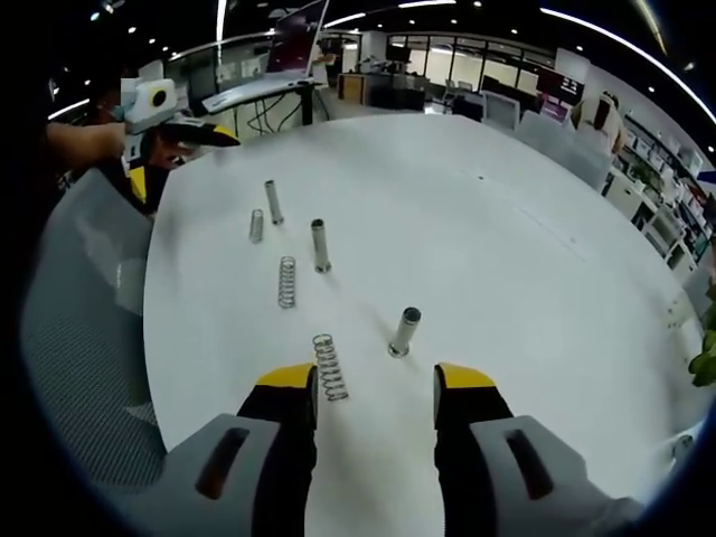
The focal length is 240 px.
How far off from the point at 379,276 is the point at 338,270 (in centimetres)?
4.2

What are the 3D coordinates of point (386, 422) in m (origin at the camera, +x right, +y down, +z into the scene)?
(0.014, 0.113, 0.142)

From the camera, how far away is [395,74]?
149.70 inches

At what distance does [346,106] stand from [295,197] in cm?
475.0

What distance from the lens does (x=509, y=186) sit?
0.411m

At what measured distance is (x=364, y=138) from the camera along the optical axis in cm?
52.7

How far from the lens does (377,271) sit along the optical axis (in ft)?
0.782

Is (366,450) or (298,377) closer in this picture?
(298,377)

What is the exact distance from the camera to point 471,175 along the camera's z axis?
1.381 feet

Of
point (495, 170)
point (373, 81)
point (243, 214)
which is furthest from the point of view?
point (373, 81)

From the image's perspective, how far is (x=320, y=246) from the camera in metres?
0.212

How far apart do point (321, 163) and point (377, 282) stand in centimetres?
29.0

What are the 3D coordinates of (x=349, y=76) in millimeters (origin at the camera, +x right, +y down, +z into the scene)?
(-351, -3852, 3768)

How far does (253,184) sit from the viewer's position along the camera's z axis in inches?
14.13

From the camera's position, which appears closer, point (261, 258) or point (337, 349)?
point (337, 349)

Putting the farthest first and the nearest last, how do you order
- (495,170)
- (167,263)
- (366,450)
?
1. (495,170)
2. (167,263)
3. (366,450)

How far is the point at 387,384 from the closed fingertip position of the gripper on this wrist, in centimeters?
4.8

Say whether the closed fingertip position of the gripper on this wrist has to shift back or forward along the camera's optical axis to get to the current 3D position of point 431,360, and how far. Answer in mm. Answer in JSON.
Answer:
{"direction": "forward", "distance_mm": 50}

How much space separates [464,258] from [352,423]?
0.206 metres

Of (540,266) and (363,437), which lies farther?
(540,266)

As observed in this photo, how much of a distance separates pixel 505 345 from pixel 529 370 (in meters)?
0.037

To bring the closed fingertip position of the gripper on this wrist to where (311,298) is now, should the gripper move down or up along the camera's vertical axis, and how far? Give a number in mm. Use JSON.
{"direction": "up", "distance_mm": 30}

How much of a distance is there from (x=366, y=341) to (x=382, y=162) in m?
0.349

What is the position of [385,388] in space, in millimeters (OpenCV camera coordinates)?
(14, 93, 160)

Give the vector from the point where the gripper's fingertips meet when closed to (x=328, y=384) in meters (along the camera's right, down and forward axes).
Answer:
(-0.033, 0.028, 0.035)

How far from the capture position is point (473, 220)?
1.017ft

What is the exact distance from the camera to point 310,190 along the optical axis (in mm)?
342
